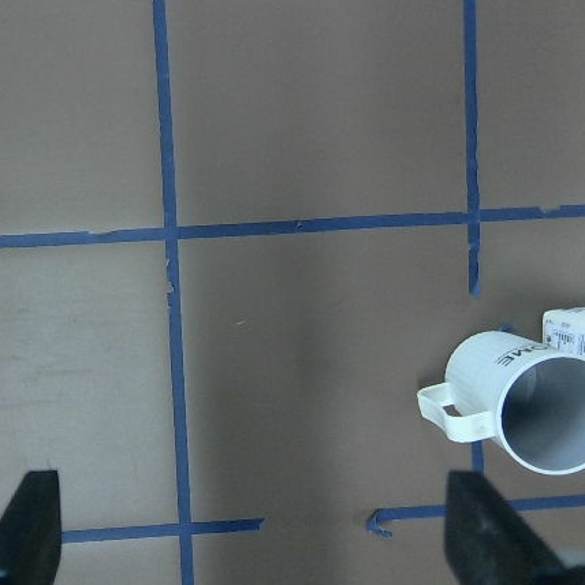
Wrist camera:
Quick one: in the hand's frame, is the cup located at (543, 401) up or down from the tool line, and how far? Down: 3.6 inches
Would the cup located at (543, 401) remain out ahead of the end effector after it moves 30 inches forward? No
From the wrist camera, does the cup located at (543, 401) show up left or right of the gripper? Right
